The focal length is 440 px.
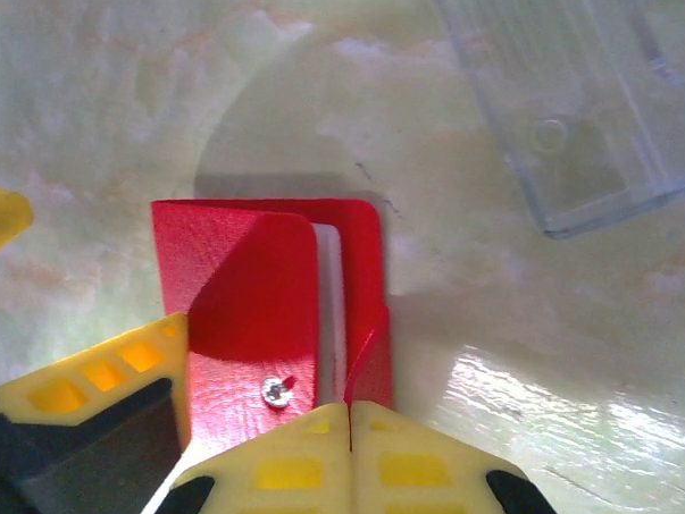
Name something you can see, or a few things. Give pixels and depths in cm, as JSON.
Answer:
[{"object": "wallet", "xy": [248, 280], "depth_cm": 13.0}, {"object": "table", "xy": [111, 93], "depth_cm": 16.7}]

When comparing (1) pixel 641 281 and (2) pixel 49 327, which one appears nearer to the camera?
(1) pixel 641 281

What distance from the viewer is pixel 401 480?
2.76 inches

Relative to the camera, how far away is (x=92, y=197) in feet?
0.60

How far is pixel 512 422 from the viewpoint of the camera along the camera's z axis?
0.12 m

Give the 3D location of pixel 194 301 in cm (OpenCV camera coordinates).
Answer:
(-4.9, 1.5, 14.6)

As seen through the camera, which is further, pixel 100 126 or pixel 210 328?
pixel 100 126

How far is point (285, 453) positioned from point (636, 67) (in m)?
0.10

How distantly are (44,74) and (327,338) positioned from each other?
16.9 cm

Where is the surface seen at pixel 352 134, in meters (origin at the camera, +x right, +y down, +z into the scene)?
(0.003, -0.034, 0.122)

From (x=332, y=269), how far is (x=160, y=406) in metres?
0.06

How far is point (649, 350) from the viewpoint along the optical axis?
97 millimetres

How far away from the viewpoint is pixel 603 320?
101 mm

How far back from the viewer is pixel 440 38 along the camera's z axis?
0.349ft

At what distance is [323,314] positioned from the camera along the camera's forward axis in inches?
4.86

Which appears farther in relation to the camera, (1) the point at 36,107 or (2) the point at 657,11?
(1) the point at 36,107

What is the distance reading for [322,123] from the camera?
12.6 centimetres

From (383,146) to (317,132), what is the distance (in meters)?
0.02
